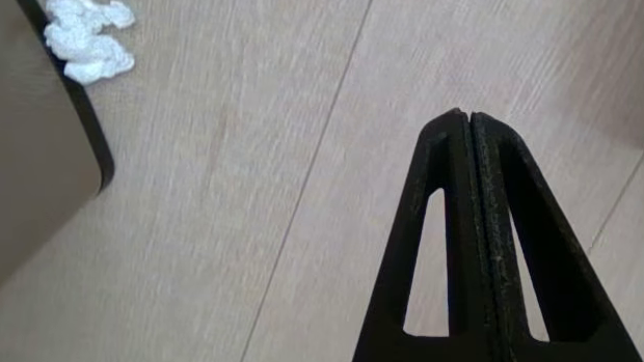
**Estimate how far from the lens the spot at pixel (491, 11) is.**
Approx. 39.8 centimeters.

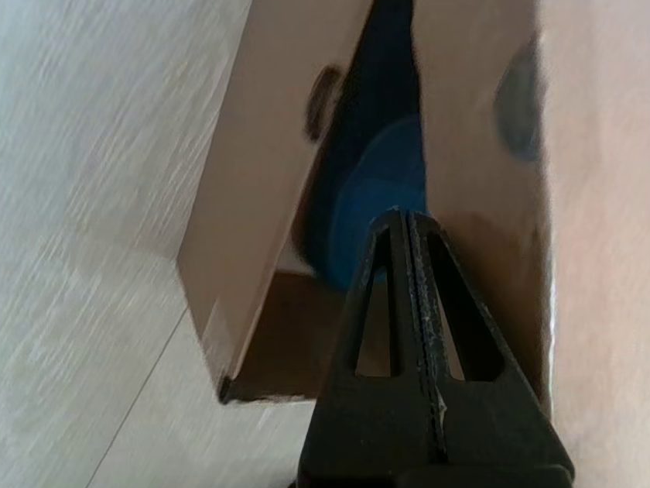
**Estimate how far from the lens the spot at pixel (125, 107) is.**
Approx. 28.5 centimeters.

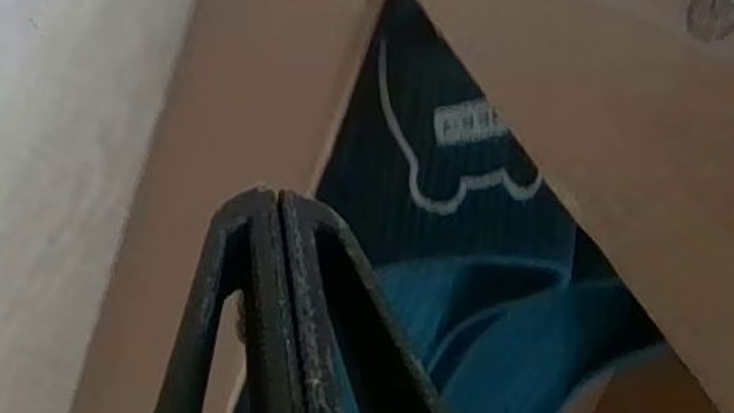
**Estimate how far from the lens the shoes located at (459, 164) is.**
Approx. 34.8 centimeters.

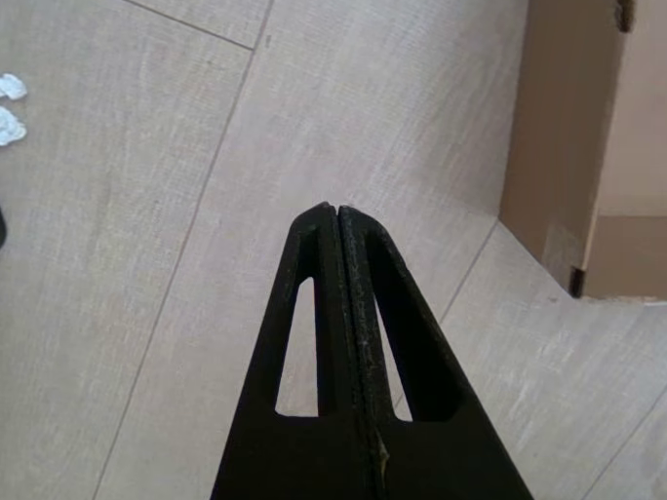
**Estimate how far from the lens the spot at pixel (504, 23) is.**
Approx. 41.2 centimeters.

